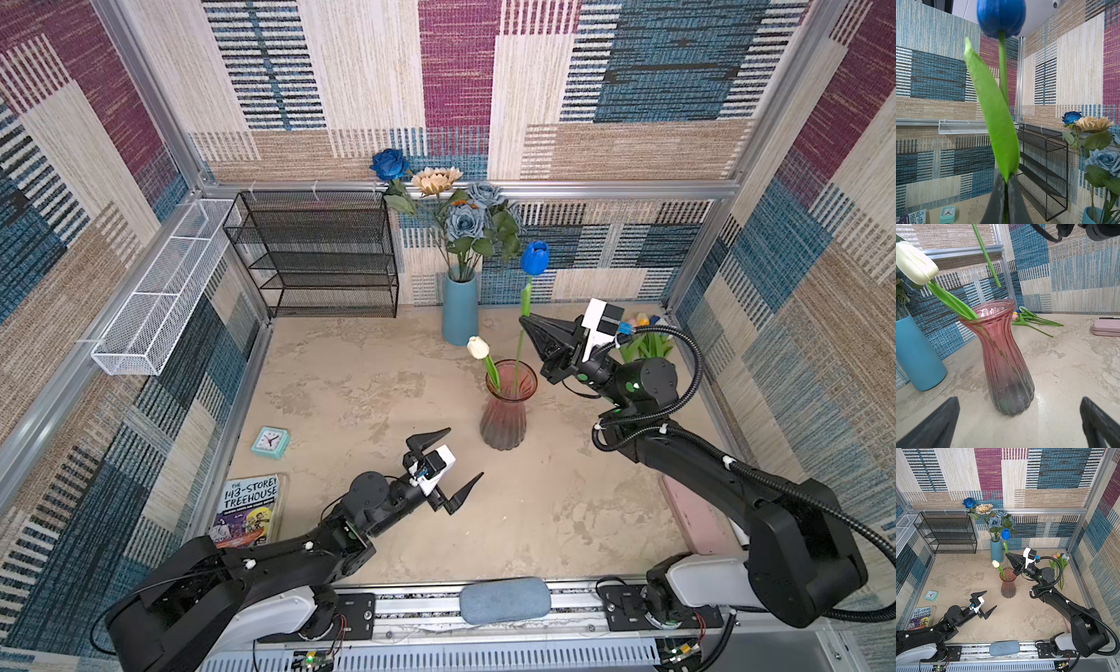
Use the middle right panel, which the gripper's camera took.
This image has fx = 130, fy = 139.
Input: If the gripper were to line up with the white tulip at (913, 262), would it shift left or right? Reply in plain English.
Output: Left, no doubt.
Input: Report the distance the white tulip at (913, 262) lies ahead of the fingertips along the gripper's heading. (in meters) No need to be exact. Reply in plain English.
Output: The white tulip at (913, 262) is 0.10 meters ahead.
